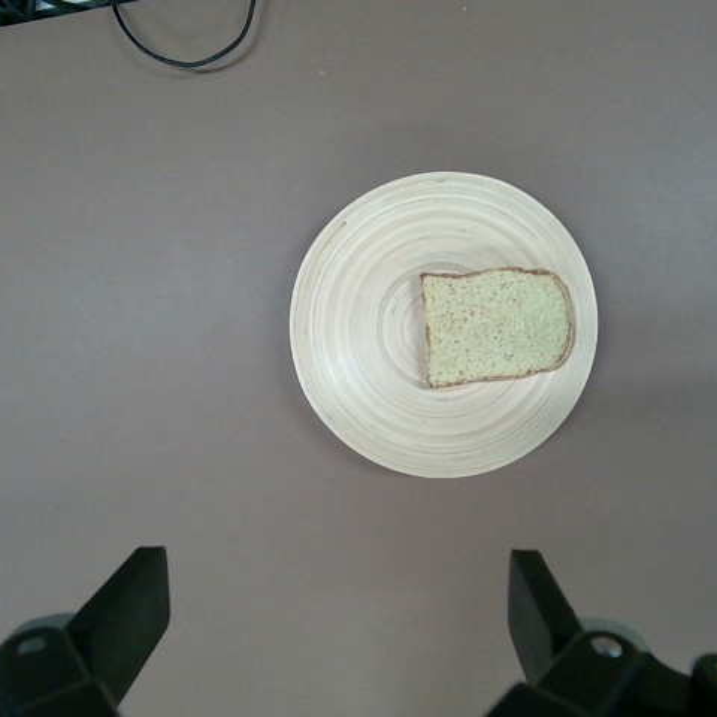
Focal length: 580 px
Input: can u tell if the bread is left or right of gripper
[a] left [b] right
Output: [b]
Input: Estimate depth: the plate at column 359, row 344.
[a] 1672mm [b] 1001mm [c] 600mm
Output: [c]
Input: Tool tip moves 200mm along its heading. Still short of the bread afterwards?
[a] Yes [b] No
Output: [a]
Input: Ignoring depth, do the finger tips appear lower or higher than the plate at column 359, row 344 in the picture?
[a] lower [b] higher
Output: [a]
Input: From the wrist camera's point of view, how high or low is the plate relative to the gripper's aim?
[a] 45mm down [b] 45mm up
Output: [b]
